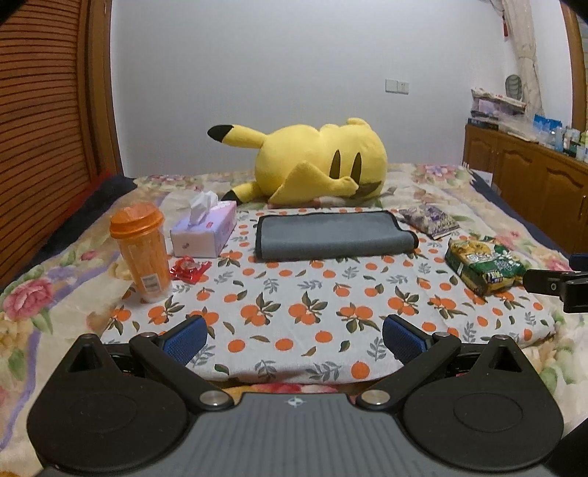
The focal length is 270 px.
**Question:** Estimate the true distance between point (479, 131) and point (373, 77).
a. 1.45 m
b. 0.82 m
c. 0.46 m
d. 0.26 m
**Answer:** b

**Question:** Which sits in front relative to the camera, point (447, 47) or point (64, 240)?
a. point (447, 47)
b. point (64, 240)
**Answer:** b

**Question:** If you measured straight from point (445, 140) to point (447, 47) with a ruler, what would you get?
a. 5.60 m
b. 1.44 m
c. 0.73 m
d. 2.84 m
**Answer:** c

